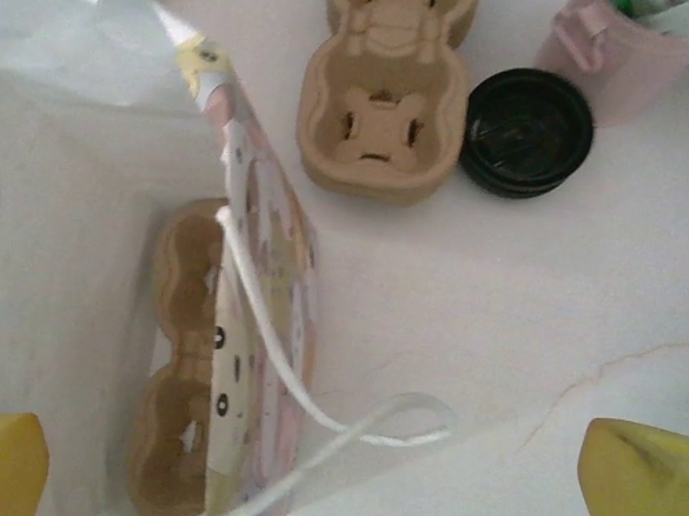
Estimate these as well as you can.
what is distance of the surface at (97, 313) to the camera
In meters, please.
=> 0.319m.
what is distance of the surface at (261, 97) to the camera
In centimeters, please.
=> 43.9cm.
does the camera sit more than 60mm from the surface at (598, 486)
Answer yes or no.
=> Yes.
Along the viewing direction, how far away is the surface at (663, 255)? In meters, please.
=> 0.405m.
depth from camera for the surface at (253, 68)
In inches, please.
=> 17.5in.
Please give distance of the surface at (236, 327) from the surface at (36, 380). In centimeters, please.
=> 17.7cm.
